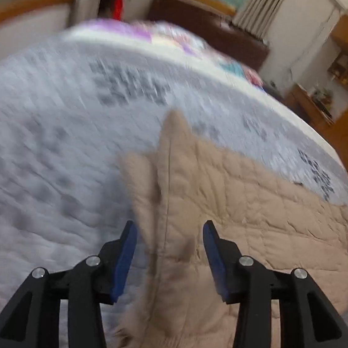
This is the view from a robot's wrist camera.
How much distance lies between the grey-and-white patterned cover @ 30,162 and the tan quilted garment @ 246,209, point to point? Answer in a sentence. The grey-and-white patterned cover @ 30,162 and the tan quilted garment @ 246,209 sit about 259 mm from each other.
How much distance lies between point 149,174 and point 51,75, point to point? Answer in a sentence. The distance of point 149,174 from point 51,75 is about 309 mm.
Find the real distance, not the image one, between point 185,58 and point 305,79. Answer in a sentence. Taking depth into account, point 185,58 and point 305,79 are 2985 mm apart.
